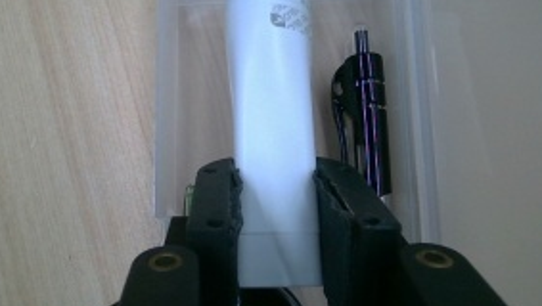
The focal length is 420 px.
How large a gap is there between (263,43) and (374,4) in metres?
0.073

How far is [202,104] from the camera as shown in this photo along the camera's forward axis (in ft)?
0.454

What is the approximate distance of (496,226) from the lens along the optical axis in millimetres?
134

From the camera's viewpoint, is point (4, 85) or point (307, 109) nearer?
point (307, 109)

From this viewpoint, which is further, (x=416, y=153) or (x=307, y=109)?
(x=416, y=153)

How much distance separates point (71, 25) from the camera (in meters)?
0.142

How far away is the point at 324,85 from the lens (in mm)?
140

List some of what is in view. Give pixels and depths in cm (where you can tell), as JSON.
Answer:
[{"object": "dark pen", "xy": [366, 113], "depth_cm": 12.8}, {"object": "white tube", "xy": [269, 96], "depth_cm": 8.7}, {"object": "clear case", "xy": [169, 77]}]

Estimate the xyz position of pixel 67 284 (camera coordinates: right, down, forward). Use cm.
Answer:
(-6.6, 4.2, 12.9)

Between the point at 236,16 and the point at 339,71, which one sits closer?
the point at 236,16

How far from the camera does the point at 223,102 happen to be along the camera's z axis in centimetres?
13.9

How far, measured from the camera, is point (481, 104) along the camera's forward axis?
0.140 metres

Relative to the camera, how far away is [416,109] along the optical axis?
0.139m

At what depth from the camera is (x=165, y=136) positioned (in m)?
0.137

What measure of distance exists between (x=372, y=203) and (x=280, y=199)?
18mm

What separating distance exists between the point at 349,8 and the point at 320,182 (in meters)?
0.081

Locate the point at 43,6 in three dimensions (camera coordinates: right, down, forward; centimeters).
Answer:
(-8.1, -5.2, 14.3)
